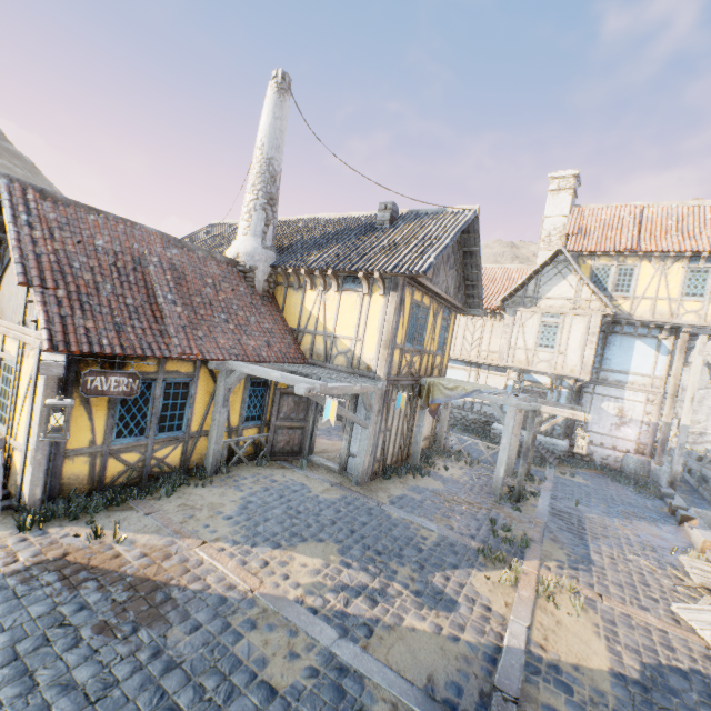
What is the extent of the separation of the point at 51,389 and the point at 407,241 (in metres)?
8.96

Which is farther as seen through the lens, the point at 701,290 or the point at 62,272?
the point at 701,290

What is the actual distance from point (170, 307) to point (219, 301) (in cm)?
191

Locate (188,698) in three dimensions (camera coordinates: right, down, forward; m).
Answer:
(-1.71, 3.50, 3.63)

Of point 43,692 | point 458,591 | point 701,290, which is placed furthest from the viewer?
point 701,290

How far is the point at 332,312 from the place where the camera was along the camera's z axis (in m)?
10.9

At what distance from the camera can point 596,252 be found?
16.6 m

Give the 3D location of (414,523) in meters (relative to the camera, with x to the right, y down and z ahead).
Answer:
(1.36, 3.87, 8.16)

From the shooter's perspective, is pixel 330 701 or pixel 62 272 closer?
pixel 330 701

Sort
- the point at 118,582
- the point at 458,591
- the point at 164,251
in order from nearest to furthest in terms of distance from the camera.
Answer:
1. the point at 118,582
2. the point at 458,591
3. the point at 164,251

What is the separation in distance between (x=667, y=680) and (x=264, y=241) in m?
12.8

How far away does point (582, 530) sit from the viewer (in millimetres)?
9367

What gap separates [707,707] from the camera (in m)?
4.57

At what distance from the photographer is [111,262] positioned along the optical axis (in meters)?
7.52

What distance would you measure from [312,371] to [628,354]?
15311 millimetres

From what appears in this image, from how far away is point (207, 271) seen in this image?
9.98 m

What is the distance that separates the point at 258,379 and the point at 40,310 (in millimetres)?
5094

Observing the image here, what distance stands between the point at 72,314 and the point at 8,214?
6.95 feet

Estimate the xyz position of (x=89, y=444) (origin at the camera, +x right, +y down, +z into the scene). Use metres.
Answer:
(-5.01, 1.69, 6.70)

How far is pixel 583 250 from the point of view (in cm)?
1658

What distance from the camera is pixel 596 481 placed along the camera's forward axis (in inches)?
563

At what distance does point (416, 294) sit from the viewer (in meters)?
10.8

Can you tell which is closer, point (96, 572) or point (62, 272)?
point (96, 572)
